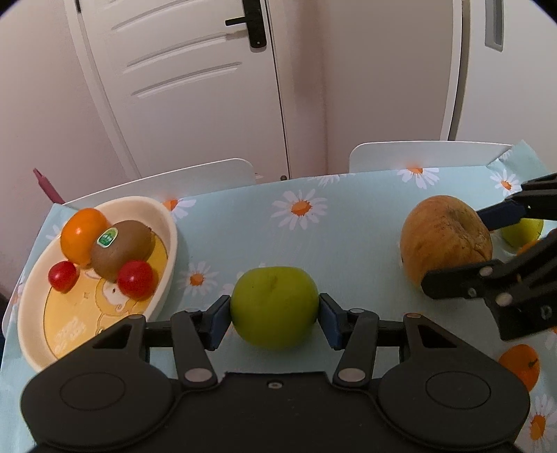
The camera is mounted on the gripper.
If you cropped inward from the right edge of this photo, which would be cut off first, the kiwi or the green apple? The green apple.
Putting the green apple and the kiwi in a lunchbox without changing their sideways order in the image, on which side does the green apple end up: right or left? Right.
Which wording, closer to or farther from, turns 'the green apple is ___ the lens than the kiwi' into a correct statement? Closer to.
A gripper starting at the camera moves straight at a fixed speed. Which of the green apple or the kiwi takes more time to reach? The kiwi.
